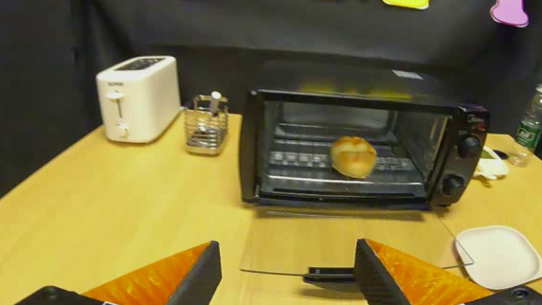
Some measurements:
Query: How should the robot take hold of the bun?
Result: Gently, without squashing it.
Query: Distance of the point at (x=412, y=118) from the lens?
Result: ~47.8 cm
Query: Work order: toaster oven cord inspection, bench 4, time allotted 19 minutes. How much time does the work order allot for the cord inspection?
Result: The work order allots 19 minutes for the cord inspection.
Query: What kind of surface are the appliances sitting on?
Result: They are sitting on a light tan, wood-toned tabletop.
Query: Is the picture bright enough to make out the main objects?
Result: Yes, the scene is well lit and the main objects are easy to make out.
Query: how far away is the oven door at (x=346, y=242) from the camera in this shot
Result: ~38.3 cm
